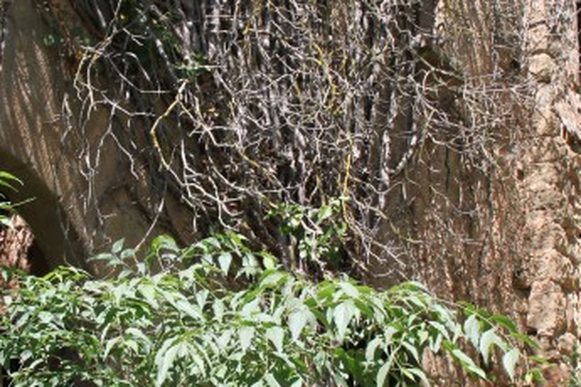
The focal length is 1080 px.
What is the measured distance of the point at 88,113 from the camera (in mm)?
3618

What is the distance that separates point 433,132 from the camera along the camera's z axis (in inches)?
214

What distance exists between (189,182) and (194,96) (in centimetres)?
31

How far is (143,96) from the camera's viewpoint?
3.80 meters

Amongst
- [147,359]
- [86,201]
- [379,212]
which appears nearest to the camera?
[147,359]

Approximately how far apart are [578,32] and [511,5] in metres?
1.55

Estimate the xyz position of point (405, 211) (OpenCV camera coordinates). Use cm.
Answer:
(54, 8, 511)

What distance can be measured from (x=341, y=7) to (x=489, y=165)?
1747 mm

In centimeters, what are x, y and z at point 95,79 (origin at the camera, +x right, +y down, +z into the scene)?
(-67, -39, 370)

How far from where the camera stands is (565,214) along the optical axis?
271 inches

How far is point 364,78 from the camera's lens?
4.77 metres

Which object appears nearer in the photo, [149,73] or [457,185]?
[149,73]

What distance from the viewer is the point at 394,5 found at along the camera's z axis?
5056 mm

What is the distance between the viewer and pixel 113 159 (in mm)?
3732

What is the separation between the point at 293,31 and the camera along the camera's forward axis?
4.29m

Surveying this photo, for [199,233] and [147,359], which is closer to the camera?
[147,359]

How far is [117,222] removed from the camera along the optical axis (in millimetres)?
3695

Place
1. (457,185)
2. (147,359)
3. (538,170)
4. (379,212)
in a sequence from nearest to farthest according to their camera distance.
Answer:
(147,359)
(379,212)
(457,185)
(538,170)

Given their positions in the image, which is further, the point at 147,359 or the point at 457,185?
the point at 457,185

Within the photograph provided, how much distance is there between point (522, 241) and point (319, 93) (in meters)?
2.61

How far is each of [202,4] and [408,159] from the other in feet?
4.87

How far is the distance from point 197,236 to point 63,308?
1.33 metres

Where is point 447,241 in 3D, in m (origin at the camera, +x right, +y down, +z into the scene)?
(0.80, 0.25, 5.53)
